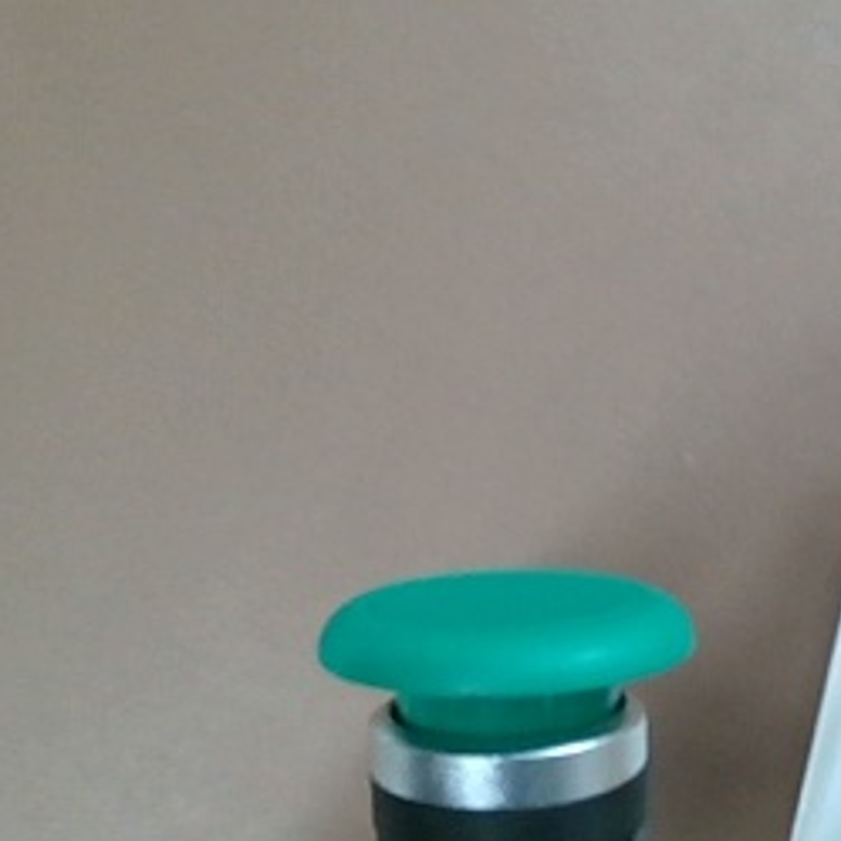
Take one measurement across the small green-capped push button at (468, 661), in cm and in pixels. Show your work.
Physical size ≈ 3.7 cm
Endpoints: (322, 661), (683, 661)
Size in the image = 683 - 322 = 361 px
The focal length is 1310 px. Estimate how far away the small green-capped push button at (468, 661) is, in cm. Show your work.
Depth = focal length × physical size / size in the image = 1310 × 3.7 / 361 = 13.4 cm
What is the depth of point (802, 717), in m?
0.418
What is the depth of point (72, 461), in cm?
45.2
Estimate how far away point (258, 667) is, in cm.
45.6
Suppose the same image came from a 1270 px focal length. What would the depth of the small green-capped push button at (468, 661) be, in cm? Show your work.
Depth = focal length × physical size / size in the image = 1270 × 3.7 / 361 = 13.0 cm
